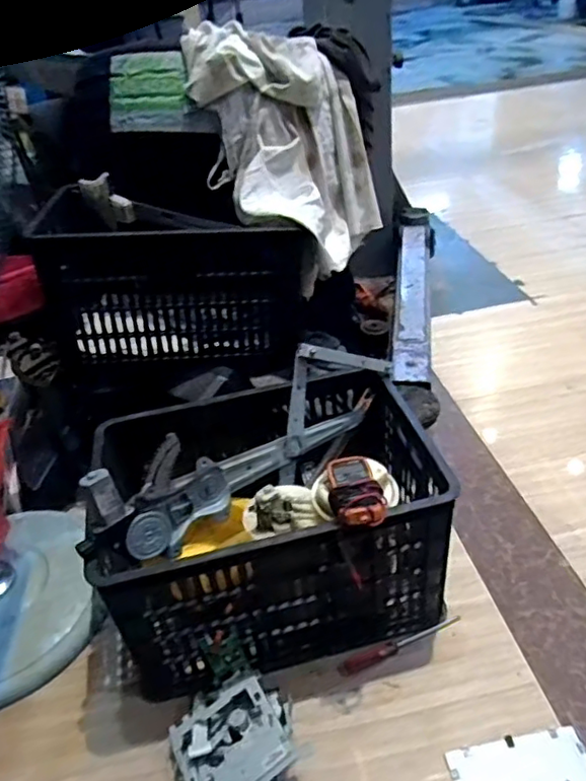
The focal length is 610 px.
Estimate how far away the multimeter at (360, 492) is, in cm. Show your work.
Edges: (356, 456), (356, 527)
Real size ≈ 9.5 cm
Size in the image = 527 − 456 = 71 px
Distance = focal length × real size ÷ size in the image = 610 × 9.5 ÷ 71 = 81.6 cm
